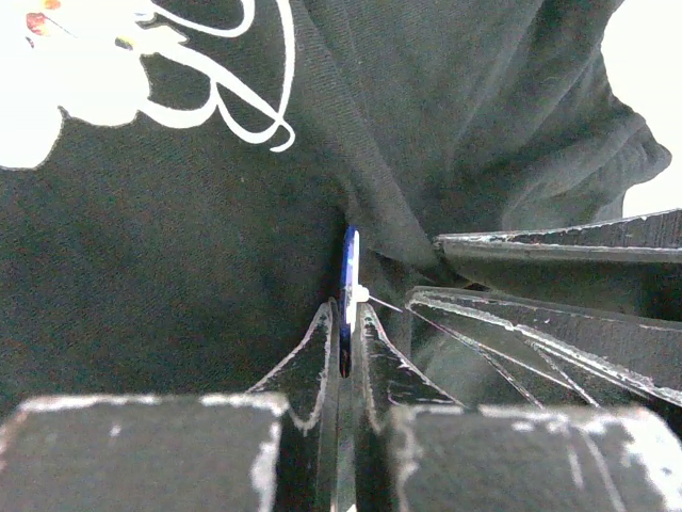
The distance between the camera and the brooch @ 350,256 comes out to 14.1 cm.
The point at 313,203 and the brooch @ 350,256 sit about 2.0 cm from each other.
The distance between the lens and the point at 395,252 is 15.0 cm.
